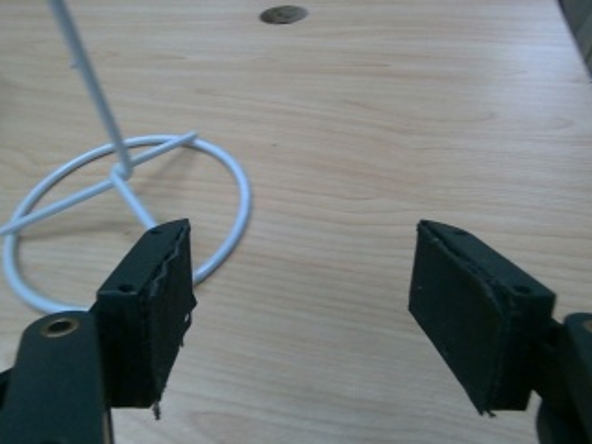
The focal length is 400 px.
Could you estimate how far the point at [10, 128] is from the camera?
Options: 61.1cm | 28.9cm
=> 28.9cm
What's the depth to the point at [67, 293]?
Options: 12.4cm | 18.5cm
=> 18.5cm
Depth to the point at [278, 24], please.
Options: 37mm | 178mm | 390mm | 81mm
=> 390mm
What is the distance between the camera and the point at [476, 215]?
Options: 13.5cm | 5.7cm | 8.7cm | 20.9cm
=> 20.9cm
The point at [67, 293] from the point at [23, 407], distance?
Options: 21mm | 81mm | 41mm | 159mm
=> 159mm
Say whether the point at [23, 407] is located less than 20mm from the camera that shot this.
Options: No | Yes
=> No
